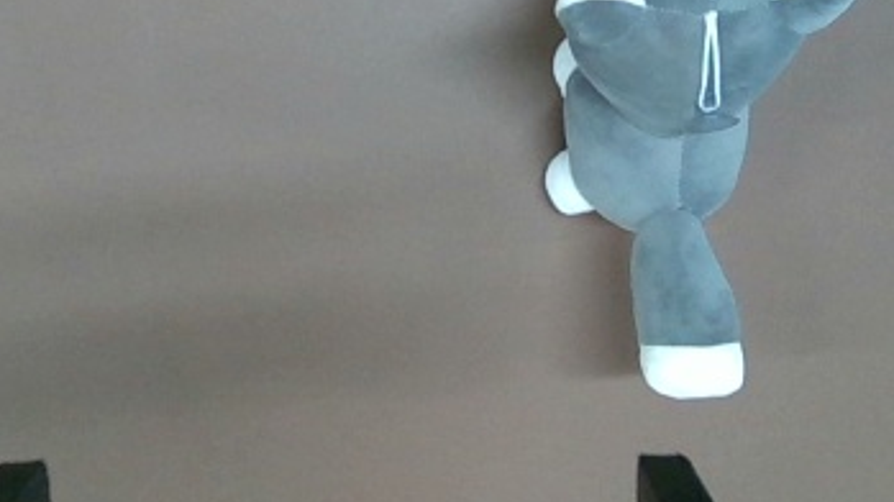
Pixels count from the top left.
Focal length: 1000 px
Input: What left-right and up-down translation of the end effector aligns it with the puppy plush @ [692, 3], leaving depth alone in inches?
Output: right 5.6, then up 2.9
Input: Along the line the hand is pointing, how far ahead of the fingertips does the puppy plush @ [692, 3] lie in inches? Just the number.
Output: 11.7
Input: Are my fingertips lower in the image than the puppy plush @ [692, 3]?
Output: yes
